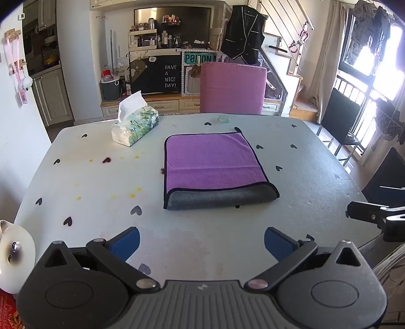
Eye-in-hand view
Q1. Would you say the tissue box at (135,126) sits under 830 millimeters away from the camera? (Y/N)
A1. Y

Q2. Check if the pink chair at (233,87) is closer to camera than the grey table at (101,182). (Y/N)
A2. N

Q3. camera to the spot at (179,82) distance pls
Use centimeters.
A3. The spot at (179,82) sits about 203.3 centimeters away.

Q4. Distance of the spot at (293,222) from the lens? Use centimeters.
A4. Its depth is about 45.0 centimeters.

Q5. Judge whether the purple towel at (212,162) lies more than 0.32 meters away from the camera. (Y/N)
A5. Y

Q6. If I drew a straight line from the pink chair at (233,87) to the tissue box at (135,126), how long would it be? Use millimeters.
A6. roughly 1663 millimeters

